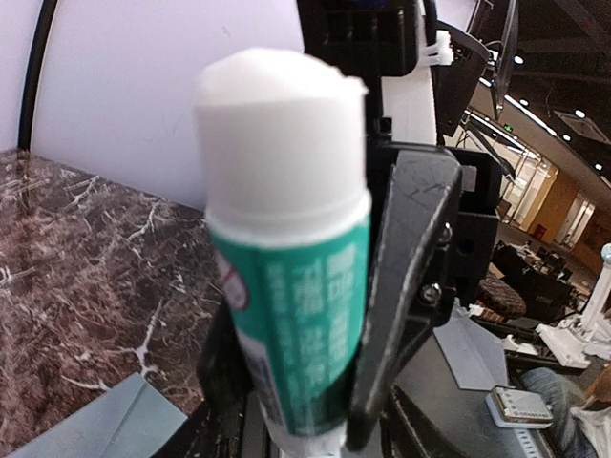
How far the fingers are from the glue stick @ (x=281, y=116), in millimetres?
I'd put it at 88 mm.
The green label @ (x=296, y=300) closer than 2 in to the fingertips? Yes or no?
no
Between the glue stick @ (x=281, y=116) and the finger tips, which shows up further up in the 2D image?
The glue stick @ (x=281, y=116) is further up in the 2D image.
